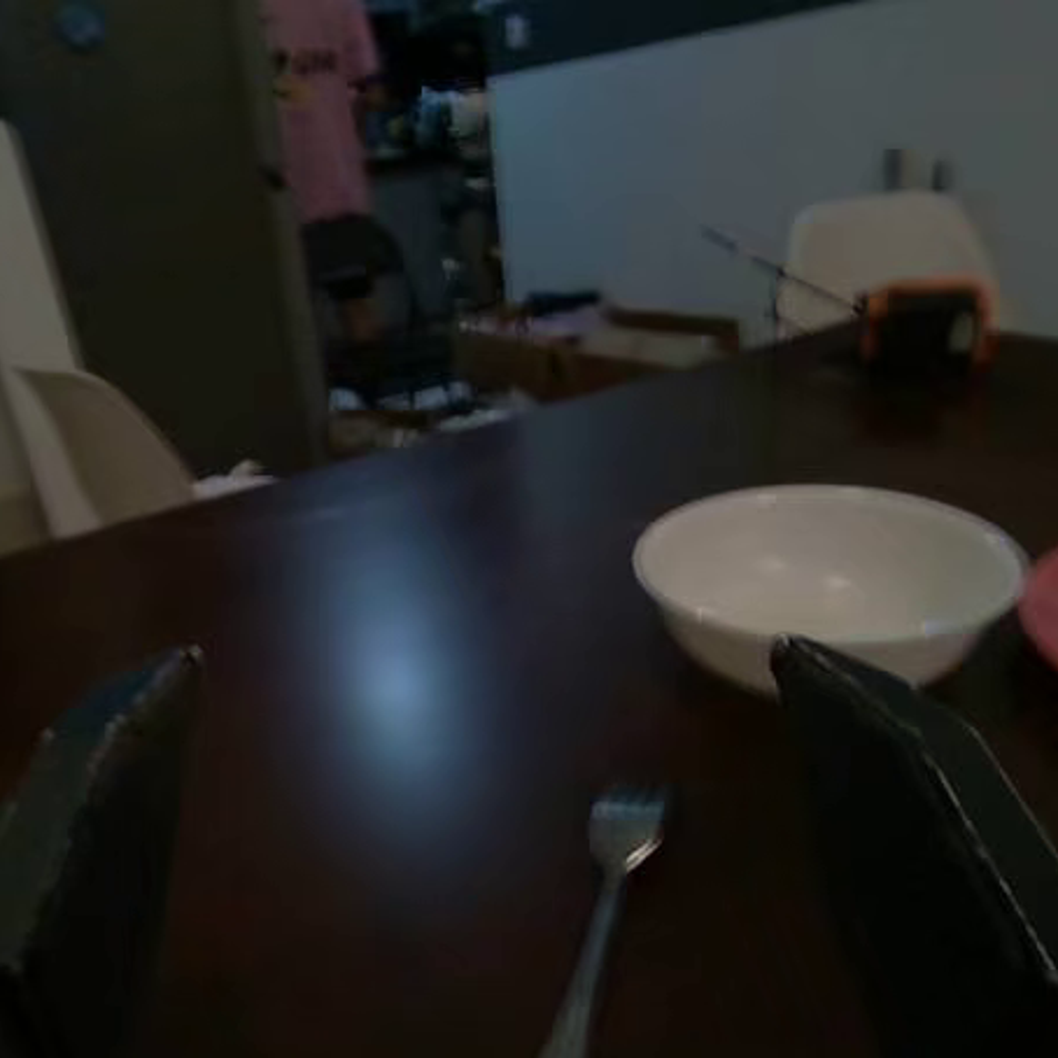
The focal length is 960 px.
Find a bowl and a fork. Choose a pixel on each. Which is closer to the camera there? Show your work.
Bowl: pixel (830, 579), depth: about 42.6 cm
Fork: pixel (586, 968), depth: about 27.3 cm
Comparison: 27.3 < 42.6
Answer: fork
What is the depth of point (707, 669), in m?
0.401
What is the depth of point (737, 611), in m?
0.427
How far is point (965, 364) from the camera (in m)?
0.726
